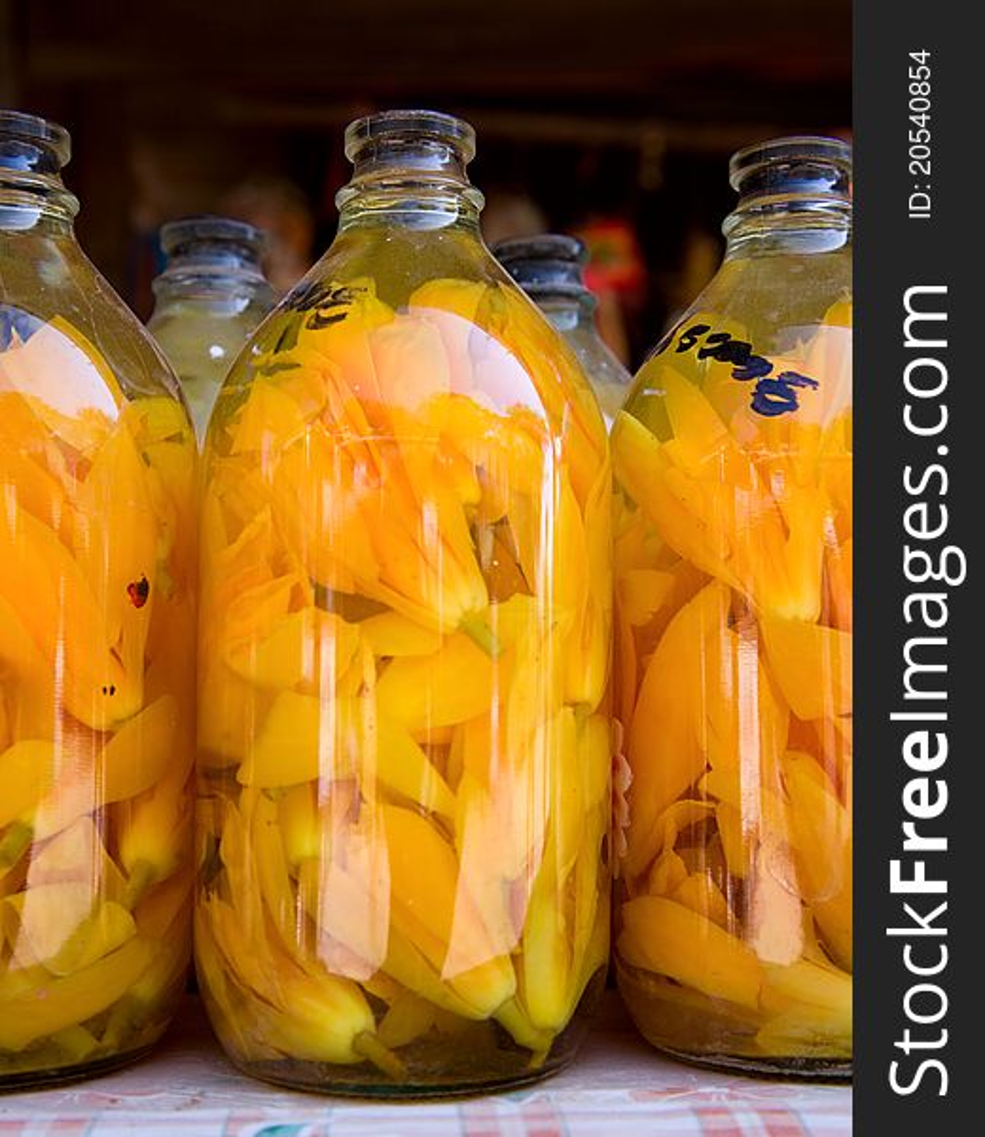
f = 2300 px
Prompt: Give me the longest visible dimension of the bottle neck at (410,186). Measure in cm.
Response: 3.3 centimetres.

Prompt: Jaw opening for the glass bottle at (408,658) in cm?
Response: 9.1 centimetres.

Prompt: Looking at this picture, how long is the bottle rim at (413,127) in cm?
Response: 3.1 centimetres.

